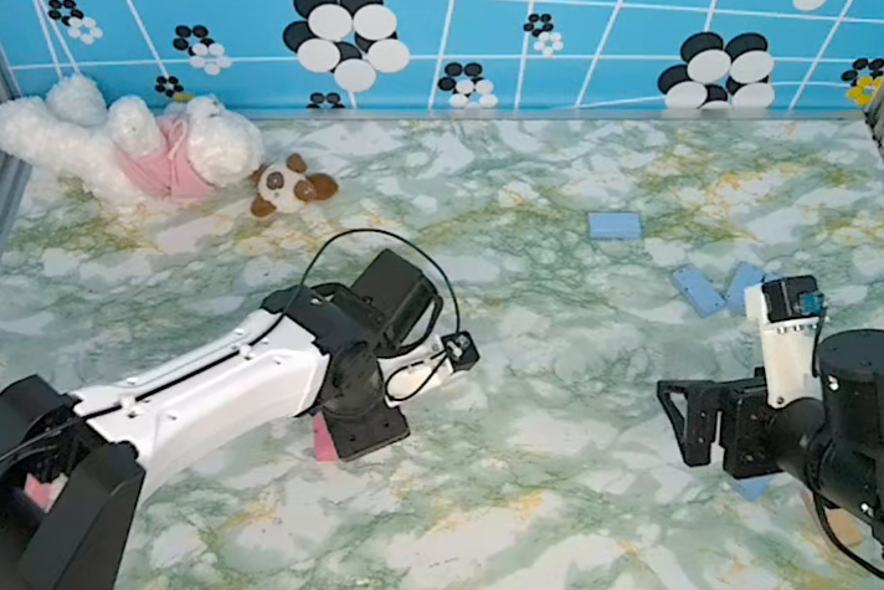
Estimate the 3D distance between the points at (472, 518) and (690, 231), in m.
0.450
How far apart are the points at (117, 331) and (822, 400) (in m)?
0.726
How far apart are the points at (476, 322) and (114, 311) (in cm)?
41.2
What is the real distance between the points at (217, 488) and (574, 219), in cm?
51.9
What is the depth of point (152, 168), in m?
1.050
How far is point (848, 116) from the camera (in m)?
1.249
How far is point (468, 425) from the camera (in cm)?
94.8
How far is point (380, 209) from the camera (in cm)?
112.8
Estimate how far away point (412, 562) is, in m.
0.864
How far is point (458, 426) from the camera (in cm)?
94.9
